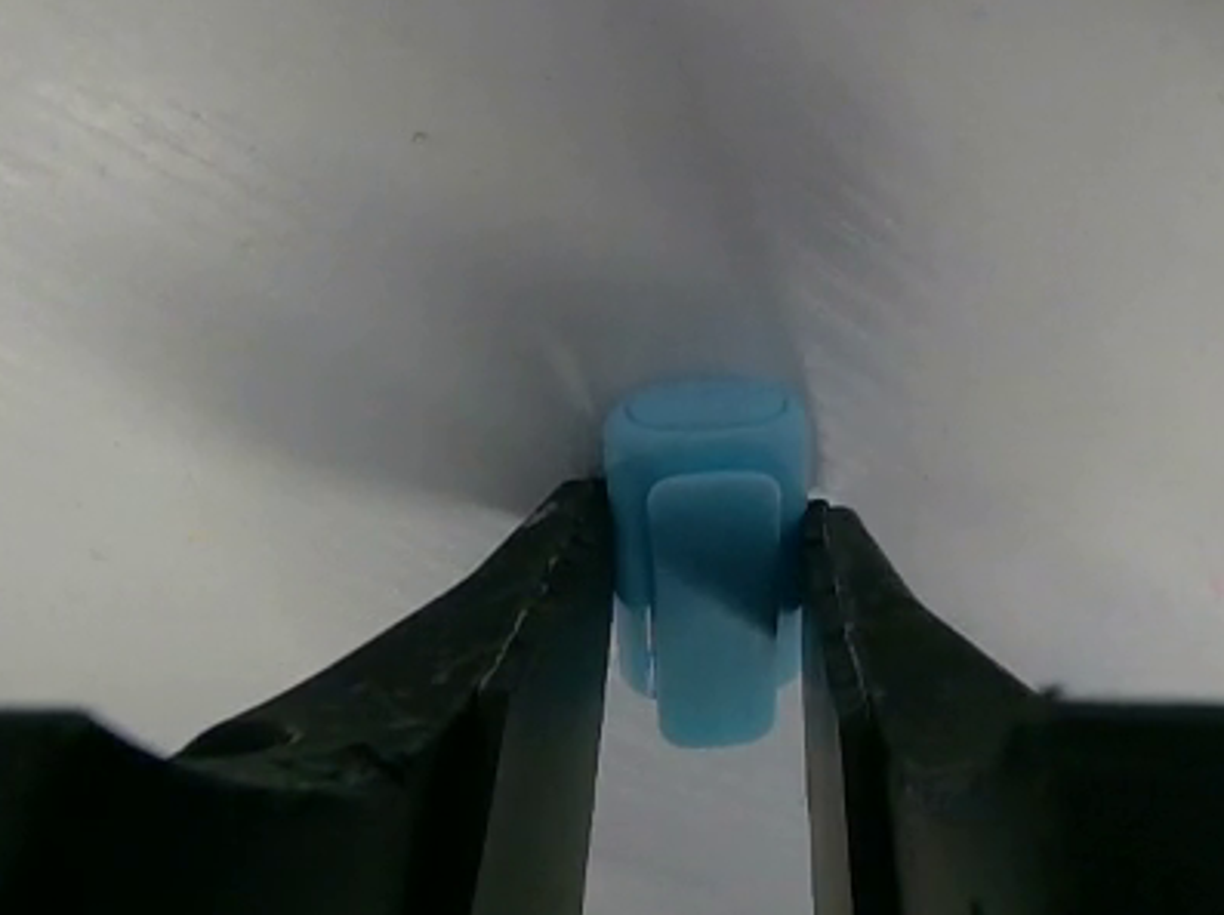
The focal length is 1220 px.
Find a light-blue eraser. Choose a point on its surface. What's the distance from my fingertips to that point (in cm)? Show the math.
Where the fingertips would meet: pixel (706, 522), depth ≈ 14.9 cm
Light-blue eraser: pixel (704, 454), depth ≈ 13.2 cm
Ahead = object depth - fingertip depth = 13.2 - 14.9 = -1.7 cm
Right of the fingertips ≈ 0.1 cm
Down from the fingertips ≈ -0.9 cm
Straight-line distance = √(ahead² + right² + down²) = √((-1.7)² + 0.1² + (-0.9)²) = 1.9 cm
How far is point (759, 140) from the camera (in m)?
0.13
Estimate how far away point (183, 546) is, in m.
0.14
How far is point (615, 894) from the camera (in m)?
0.19
